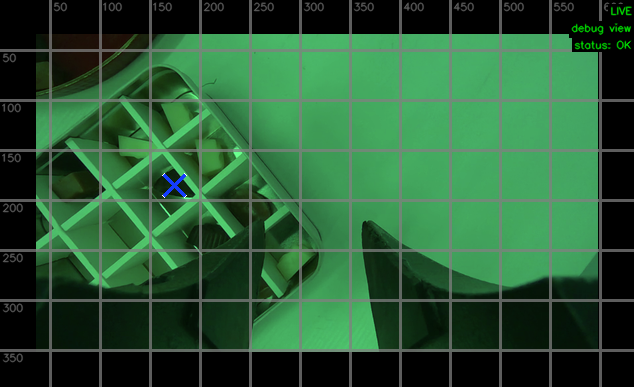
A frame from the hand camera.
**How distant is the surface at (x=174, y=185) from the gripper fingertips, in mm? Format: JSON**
{"value_mm": 131}

